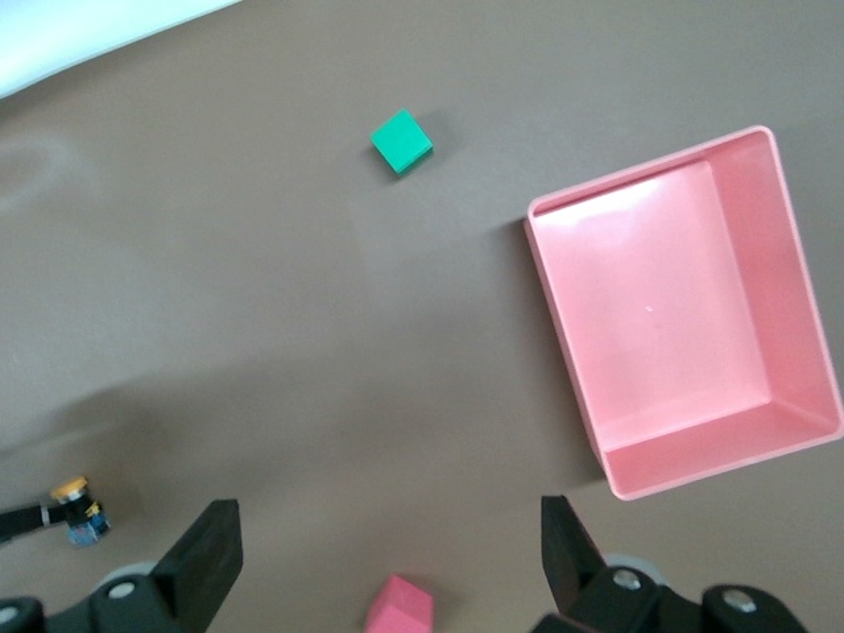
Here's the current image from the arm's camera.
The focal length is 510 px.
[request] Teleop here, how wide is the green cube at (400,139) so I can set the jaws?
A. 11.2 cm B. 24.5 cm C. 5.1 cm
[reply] C.
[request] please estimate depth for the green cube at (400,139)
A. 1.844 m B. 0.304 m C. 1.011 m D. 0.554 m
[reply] D.
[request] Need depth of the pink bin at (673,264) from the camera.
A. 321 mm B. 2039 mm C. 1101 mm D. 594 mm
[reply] D.
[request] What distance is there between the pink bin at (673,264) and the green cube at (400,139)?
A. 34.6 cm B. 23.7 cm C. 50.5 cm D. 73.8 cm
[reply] A.
